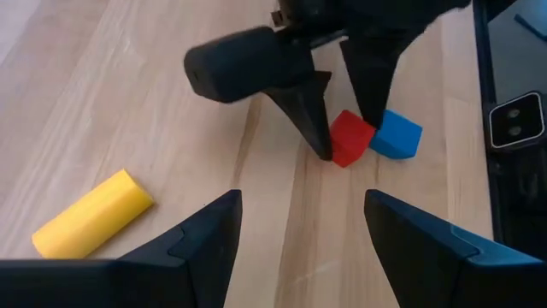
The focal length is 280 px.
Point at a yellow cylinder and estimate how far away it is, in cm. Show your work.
Position in the image: (90, 213)
Opposite edges: (77, 200), (107, 240)
Apparent size = sqrt((107 - 77)^2 + (240 - 200)^2) = 50 px
True size ≈ 3.0 cm
Distance = focal length * true size / apparent size = 280 * 3.0 / 50 = 16.8 cm
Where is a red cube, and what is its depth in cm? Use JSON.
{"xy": [350, 136], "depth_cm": 20.8}
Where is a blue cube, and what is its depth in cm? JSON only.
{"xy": [397, 135], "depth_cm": 22.7}
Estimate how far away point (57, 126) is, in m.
0.197
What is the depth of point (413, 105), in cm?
26.7
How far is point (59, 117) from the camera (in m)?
0.199
